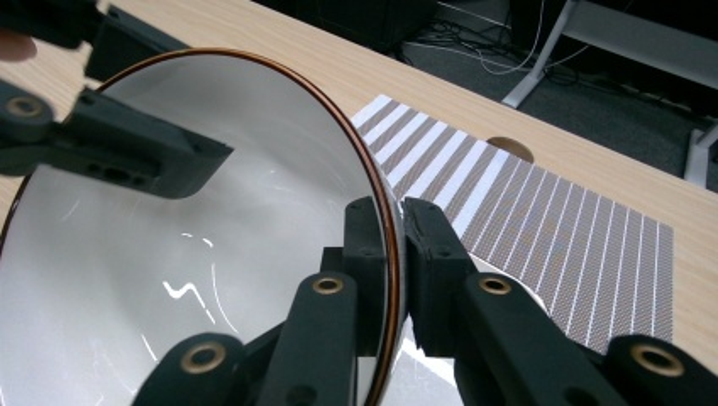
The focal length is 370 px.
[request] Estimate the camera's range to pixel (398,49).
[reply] about 1.802 m
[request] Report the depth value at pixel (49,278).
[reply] about 0.103 m
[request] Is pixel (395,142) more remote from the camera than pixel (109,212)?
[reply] yes
